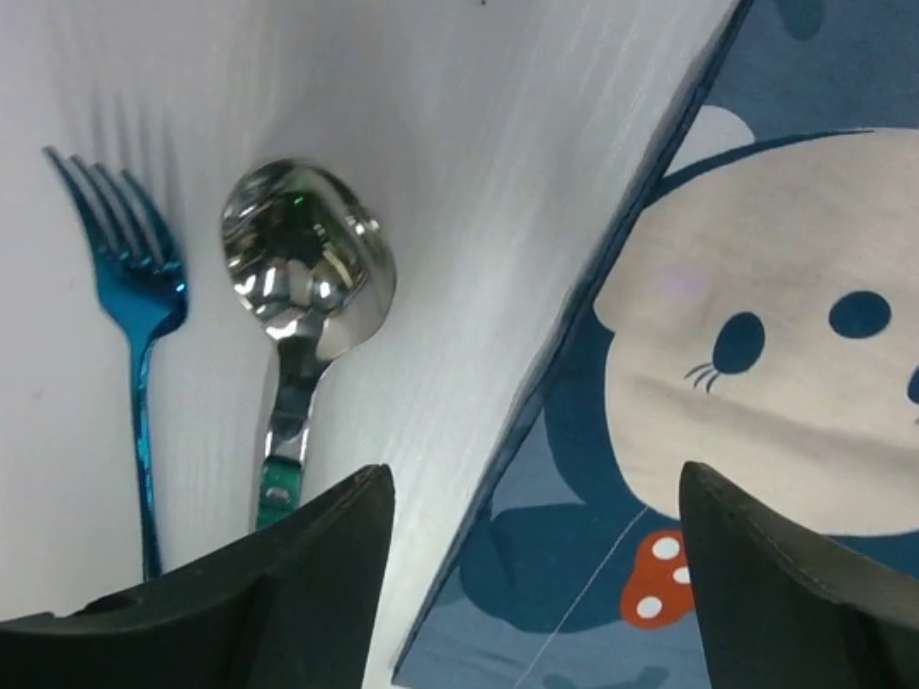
How far should the end effector advance along its axis to be level with the fork @ 133,244 (mm)? Return JSON. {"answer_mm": 54}
How much lateral travel brings the tool tip in line with the fork @ 133,244 (mm)? Return JSON. Count right as positive. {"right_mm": -102}
